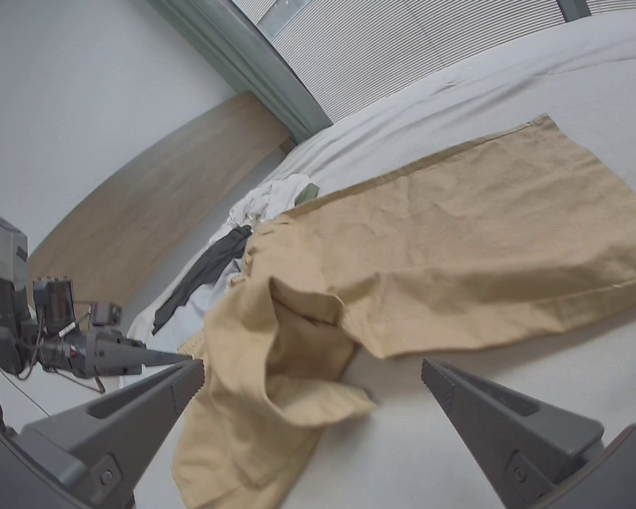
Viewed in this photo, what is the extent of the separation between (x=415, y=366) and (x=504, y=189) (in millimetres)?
166

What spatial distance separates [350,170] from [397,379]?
0.399m

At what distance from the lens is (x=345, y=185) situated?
41.7 centimetres

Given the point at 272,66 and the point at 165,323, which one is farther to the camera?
the point at 272,66

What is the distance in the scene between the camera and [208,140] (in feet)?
3.248

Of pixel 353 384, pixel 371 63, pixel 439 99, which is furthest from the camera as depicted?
pixel 371 63

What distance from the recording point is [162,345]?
1.222 ft

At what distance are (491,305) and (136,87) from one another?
1.476 meters

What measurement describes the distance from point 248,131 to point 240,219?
83.8cm

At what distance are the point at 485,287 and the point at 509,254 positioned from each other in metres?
0.045

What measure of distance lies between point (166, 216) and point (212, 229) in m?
0.215

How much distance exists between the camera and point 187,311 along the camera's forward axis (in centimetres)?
40.7

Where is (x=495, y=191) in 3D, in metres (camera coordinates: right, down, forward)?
(0.159, -0.055, 0.174)

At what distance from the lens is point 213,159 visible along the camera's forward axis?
99.7 cm

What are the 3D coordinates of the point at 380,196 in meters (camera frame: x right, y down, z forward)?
(0.085, -0.078, 0.305)

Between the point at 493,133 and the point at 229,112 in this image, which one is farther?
the point at 229,112

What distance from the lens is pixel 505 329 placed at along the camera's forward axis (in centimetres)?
10.6

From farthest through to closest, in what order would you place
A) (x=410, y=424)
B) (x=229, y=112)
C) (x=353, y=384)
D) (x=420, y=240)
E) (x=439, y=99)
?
(x=229, y=112) > (x=439, y=99) > (x=420, y=240) > (x=353, y=384) > (x=410, y=424)

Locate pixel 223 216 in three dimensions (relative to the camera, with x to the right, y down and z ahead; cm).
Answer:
(-44.4, -17.4, 103.6)

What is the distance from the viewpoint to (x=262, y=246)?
30.2cm

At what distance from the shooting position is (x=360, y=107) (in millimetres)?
1096

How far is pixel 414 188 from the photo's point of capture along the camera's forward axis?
26.4cm
